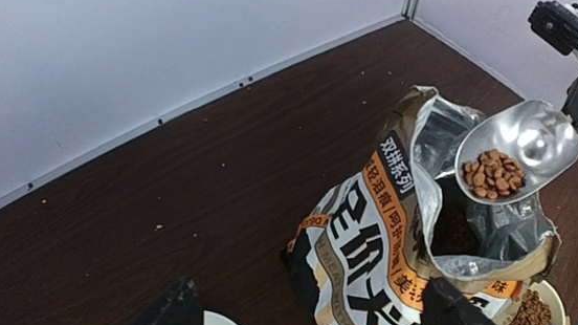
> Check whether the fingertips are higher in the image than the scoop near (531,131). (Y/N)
N
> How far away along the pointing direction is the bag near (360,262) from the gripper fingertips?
Around 101 millimetres
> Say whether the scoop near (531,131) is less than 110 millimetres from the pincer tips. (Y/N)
N
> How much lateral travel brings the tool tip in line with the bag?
34 millimetres to the right
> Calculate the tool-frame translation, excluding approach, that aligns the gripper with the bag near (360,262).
34 millimetres to the right / 97 millimetres down
